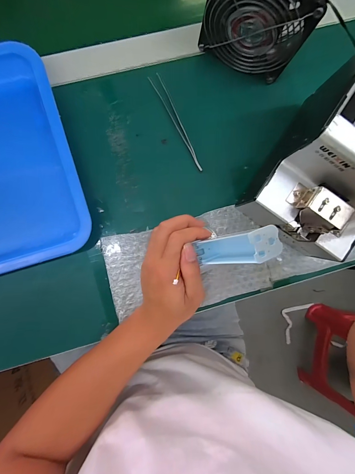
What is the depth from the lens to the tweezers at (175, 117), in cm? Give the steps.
Edges: (151, 77), (202, 171)
Physical size parallel to the image plane ≈ 14.7 cm
Size in the image = √((202 - 151)² + (171 - 77)²) = 107 px
Focal length ≈ 240 px
Distance from the camera = focal length × physical size / size in the image = 240 × 14.7 / 107 = 33.0 cm
